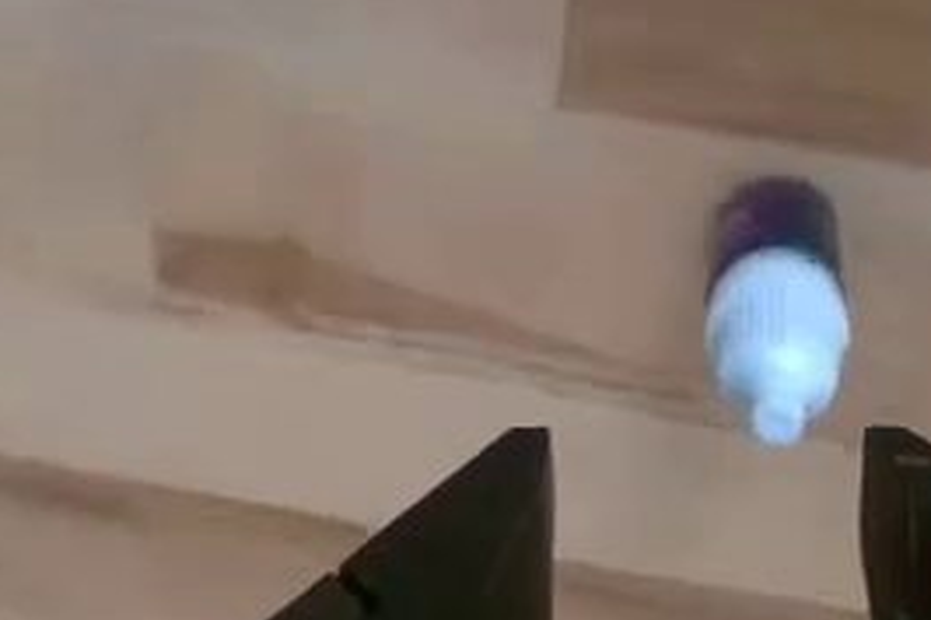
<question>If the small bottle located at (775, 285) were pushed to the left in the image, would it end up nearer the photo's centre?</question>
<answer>yes</answer>
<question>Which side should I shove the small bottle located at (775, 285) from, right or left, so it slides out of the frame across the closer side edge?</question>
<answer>left</answer>
